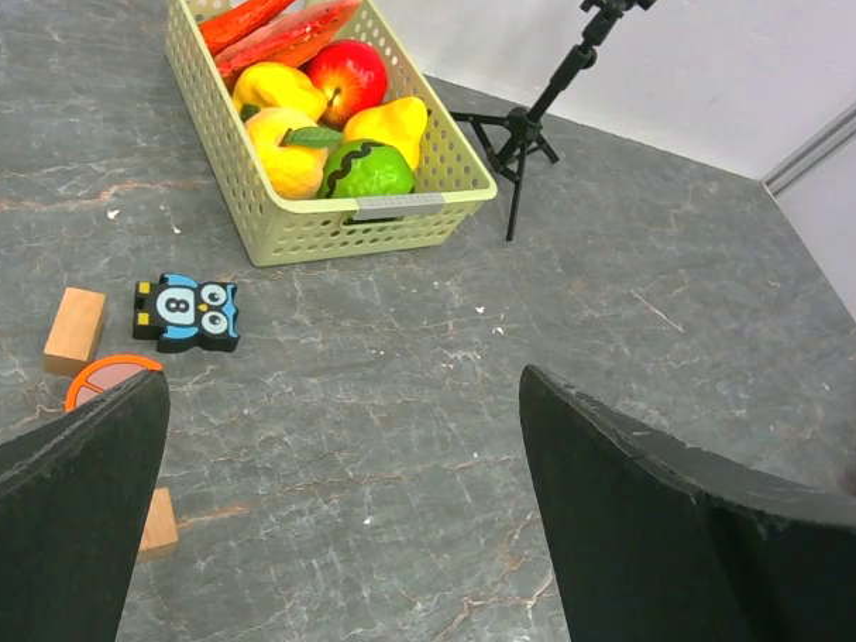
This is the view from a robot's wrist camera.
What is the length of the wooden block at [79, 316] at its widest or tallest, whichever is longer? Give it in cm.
5.3

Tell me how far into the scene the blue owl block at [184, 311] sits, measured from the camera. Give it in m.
0.410

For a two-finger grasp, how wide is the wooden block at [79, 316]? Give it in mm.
27

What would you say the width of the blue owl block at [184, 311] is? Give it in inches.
2.7

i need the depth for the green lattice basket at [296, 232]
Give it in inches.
17.7

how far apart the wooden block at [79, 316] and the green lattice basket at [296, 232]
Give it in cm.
16.0

